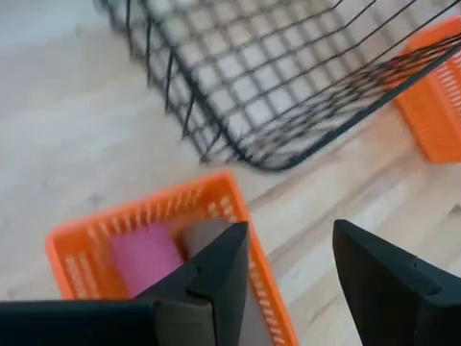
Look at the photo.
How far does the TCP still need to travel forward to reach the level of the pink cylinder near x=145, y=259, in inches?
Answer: 3.0 in
